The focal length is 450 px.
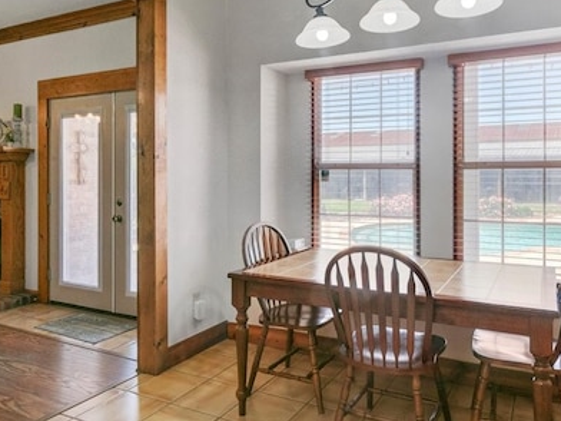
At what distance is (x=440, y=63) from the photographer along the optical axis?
2867mm

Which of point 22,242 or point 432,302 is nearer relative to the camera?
point 432,302

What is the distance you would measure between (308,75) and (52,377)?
2.66 meters

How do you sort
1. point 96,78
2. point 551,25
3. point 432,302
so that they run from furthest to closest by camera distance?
point 96,78, point 551,25, point 432,302

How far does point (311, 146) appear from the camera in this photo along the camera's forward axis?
347 centimetres

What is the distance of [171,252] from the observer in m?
3.12

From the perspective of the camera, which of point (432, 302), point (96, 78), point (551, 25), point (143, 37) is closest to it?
point (432, 302)

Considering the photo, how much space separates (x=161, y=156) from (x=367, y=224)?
1504 mm

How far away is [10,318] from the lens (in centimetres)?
431

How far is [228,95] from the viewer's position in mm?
3507

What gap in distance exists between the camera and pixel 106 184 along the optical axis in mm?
4266

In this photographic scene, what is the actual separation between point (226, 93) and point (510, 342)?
2.55 metres

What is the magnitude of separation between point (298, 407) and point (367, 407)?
1.22 ft

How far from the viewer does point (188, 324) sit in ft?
10.8

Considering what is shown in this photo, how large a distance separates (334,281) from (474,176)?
4.40 feet

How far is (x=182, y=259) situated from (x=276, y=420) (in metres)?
1.27

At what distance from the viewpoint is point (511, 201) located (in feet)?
9.07

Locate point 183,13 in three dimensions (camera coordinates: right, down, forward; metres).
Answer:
(-0.66, -1.36, 3.09)

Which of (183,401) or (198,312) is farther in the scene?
(198,312)

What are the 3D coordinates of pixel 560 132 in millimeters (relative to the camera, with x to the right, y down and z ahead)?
(1680, -467, 2581)

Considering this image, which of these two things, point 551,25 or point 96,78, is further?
point 96,78

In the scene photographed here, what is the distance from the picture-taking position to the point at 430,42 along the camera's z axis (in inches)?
105

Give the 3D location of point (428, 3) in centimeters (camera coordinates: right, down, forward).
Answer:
(91, -128, 266)
